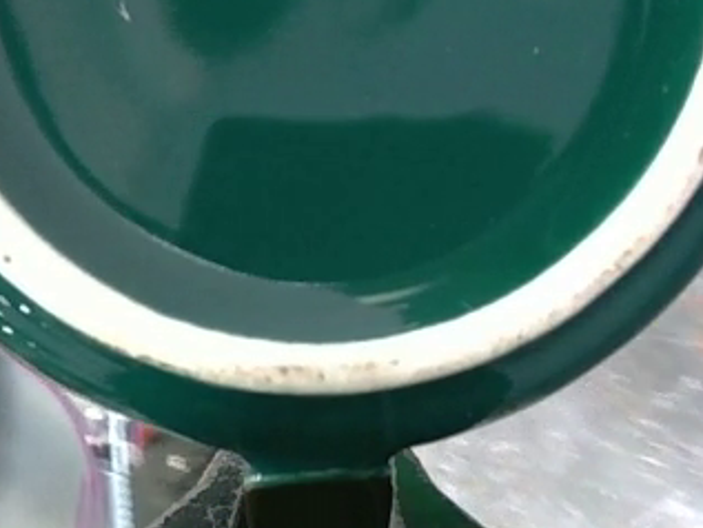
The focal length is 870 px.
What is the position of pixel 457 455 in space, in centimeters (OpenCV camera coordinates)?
(6.1, 11.1, 49.8)

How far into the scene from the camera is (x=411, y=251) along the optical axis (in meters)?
0.11

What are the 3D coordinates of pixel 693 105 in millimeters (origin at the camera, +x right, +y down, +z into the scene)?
(39, -18, 101)

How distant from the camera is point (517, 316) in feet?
0.33

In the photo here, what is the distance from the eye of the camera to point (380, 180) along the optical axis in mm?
112

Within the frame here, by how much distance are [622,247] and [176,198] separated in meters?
0.05

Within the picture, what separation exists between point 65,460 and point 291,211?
71.4 cm

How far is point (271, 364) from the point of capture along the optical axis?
0.10 meters

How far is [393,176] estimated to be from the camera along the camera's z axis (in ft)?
0.37

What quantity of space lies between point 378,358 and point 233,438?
0.78 inches

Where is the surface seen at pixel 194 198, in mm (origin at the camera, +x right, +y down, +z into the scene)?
(-20, -8, 111)

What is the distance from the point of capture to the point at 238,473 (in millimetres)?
112

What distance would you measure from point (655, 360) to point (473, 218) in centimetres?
37.1

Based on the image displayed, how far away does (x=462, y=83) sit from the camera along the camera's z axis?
11.3 centimetres

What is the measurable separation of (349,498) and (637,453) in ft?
1.17

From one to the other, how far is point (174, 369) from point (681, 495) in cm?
36.8

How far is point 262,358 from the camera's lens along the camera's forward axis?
3.84 inches

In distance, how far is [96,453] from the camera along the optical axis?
2.386 ft
